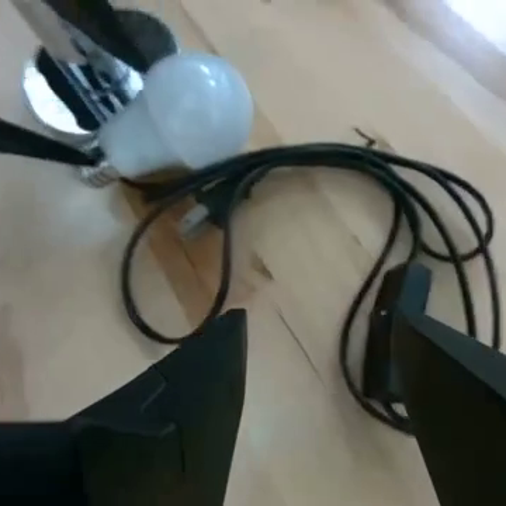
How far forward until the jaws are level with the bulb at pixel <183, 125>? 13.0 centimetres along the approach axis.
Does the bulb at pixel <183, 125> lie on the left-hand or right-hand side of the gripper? Left, I think.
